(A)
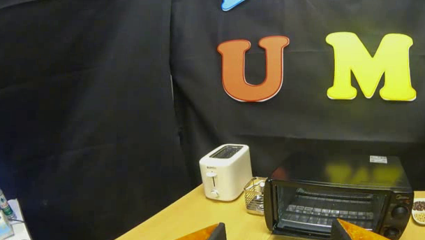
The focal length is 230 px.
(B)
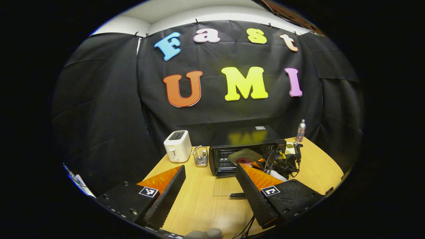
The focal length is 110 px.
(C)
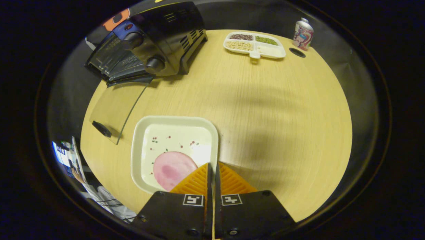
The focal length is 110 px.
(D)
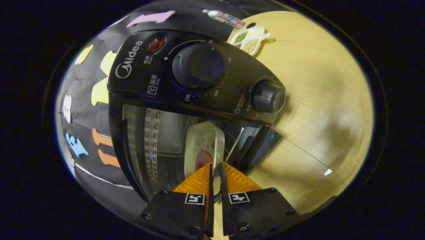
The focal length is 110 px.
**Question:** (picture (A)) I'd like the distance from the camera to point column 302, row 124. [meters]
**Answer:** Maybe 0.782 m.

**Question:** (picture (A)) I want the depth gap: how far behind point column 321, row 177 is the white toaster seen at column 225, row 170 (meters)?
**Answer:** Roughly 0.243 m.

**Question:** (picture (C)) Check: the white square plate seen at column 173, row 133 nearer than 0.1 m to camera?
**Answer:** nope

